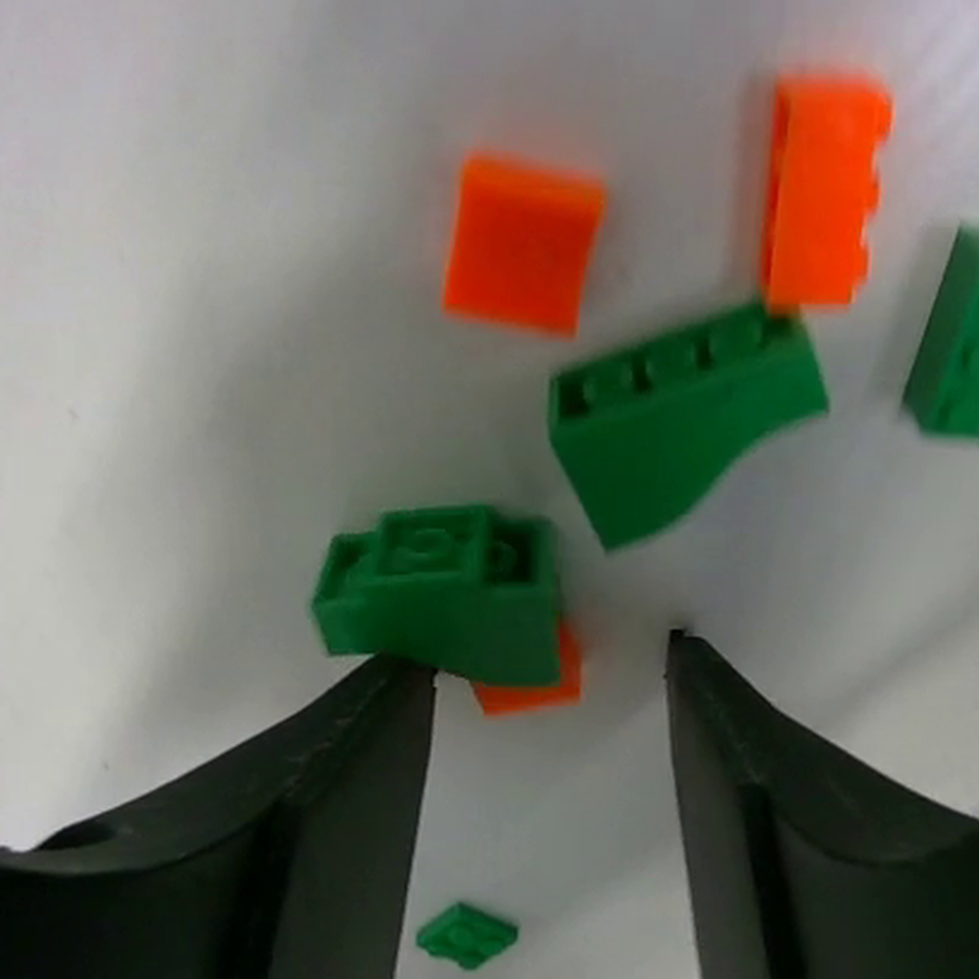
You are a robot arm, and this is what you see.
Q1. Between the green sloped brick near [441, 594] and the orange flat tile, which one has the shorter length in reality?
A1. orange flat tile

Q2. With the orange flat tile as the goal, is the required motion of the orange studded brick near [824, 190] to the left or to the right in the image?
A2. left

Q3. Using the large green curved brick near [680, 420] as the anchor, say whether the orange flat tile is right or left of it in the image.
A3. left

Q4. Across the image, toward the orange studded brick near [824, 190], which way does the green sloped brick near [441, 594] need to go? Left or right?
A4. right

